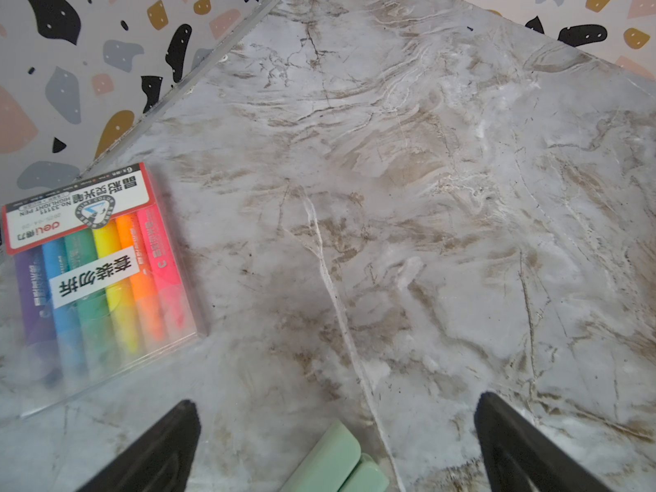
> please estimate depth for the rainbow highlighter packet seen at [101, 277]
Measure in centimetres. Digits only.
17.9
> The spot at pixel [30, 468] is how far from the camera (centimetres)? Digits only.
15.2
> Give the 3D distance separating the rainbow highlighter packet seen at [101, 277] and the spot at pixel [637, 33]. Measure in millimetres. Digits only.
558
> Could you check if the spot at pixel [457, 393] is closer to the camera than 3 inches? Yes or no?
no
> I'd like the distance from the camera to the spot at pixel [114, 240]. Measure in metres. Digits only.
0.189
